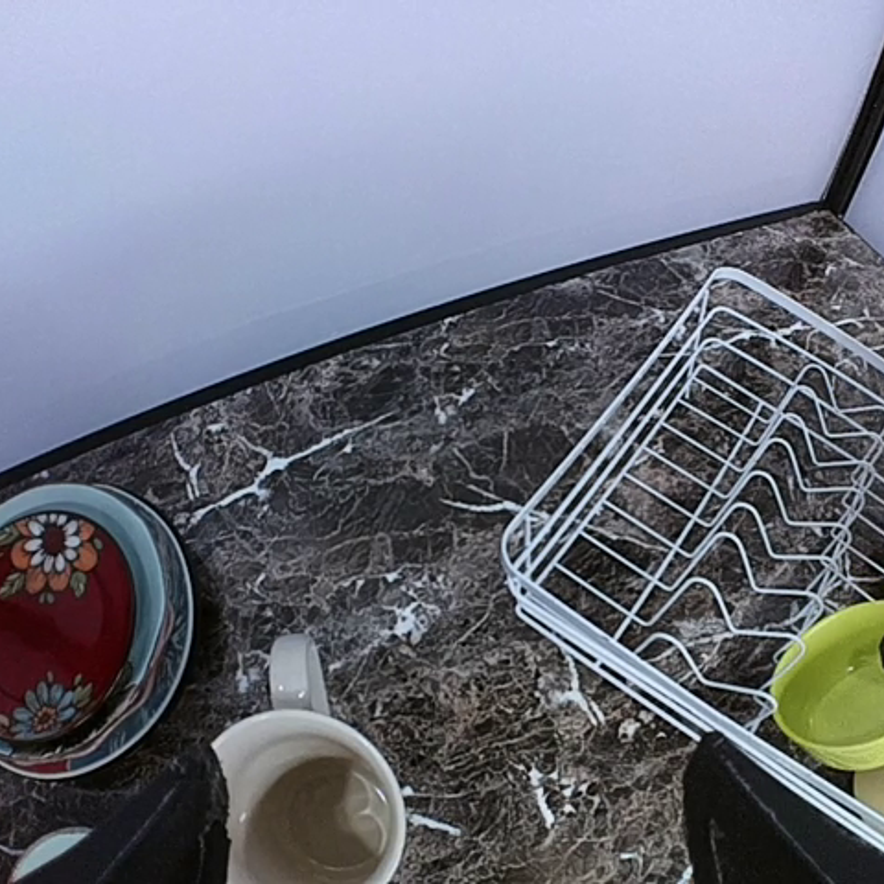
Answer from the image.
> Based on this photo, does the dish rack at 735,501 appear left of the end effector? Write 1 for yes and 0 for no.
0
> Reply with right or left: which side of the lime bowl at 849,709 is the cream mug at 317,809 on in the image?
Left.
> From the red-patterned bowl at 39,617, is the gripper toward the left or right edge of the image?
Right.
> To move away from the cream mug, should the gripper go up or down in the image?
Up.
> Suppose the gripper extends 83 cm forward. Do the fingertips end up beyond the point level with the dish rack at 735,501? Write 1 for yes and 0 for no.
1
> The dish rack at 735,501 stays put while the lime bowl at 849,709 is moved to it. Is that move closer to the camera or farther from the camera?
Farther.
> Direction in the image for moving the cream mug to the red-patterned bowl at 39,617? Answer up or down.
Up.
